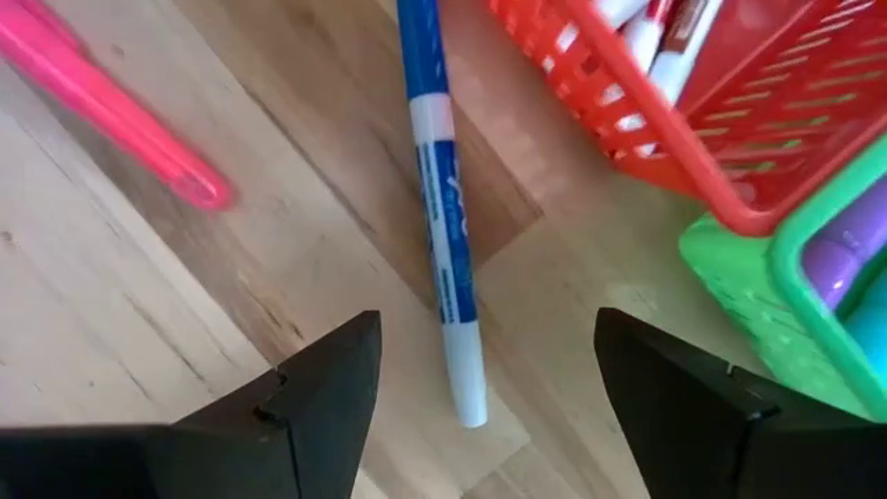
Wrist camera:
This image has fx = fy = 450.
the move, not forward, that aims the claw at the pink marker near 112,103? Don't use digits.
Left: four inches, up: two inches.
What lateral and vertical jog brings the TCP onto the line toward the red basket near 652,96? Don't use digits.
Right: one inch, up: two inches.
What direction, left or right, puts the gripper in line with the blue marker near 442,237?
Left.
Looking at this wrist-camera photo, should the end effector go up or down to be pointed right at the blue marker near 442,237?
Up.
